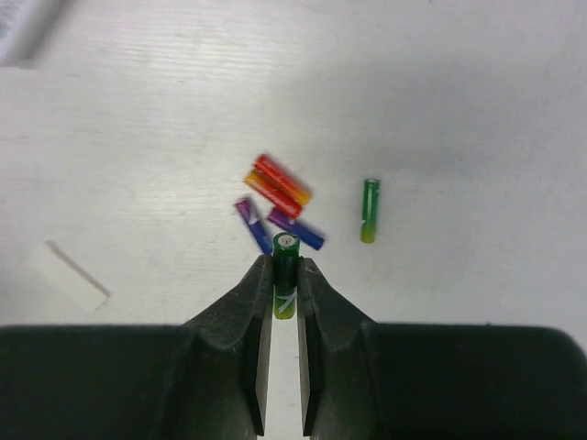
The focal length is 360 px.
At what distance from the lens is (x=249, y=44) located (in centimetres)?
21.4

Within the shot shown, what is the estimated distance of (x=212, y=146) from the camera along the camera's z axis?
237mm

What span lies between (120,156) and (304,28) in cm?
14.4

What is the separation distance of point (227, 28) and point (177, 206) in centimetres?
12.0

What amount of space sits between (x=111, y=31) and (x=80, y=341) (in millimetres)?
237

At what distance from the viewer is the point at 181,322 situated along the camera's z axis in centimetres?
29.0

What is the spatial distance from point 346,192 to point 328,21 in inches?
4.09

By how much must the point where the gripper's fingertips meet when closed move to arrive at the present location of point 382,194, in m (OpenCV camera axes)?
(0.064, -0.035, 0.094)

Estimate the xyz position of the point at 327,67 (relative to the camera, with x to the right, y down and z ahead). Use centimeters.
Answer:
(2.2, -9.1, 21.6)

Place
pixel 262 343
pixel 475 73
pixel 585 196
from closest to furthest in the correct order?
pixel 262 343 → pixel 475 73 → pixel 585 196

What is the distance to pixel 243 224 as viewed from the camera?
0.256m

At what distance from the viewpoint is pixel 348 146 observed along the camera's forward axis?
233 millimetres

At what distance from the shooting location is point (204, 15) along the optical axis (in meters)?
0.209

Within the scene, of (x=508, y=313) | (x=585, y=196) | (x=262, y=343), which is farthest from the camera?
(x=508, y=313)

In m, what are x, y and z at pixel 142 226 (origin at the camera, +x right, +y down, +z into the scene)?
(-0.108, 0.006, 0.261)

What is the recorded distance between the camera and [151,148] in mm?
240

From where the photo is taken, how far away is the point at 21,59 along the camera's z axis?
0.694ft

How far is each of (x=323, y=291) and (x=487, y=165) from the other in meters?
0.184

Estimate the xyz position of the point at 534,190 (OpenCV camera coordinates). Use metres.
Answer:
(0.161, -0.019, 0.237)

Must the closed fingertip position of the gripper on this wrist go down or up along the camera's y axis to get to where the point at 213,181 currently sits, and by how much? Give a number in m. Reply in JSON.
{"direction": "up", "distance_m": 0.044}

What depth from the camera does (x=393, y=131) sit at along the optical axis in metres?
0.228

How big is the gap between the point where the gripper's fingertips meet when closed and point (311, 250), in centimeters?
11.3

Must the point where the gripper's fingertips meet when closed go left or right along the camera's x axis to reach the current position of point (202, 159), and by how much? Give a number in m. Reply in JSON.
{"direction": "left", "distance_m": 0.057}

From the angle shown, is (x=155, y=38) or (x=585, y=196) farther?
(x=585, y=196)

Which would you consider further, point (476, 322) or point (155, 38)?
point (476, 322)

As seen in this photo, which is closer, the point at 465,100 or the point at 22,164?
the point at 465,100
